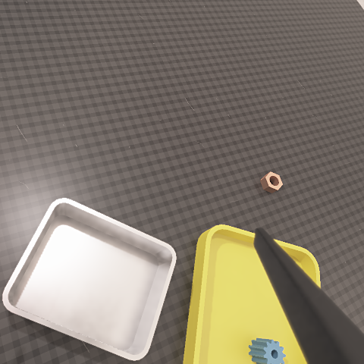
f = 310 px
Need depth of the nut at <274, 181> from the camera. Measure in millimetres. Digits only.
368
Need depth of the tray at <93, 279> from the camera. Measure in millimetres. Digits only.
250
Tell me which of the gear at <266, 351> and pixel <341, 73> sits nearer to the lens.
gear at <266, 351>
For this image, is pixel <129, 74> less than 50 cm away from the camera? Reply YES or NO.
YES
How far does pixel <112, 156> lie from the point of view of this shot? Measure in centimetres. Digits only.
30.4
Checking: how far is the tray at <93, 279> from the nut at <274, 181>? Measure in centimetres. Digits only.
22.8
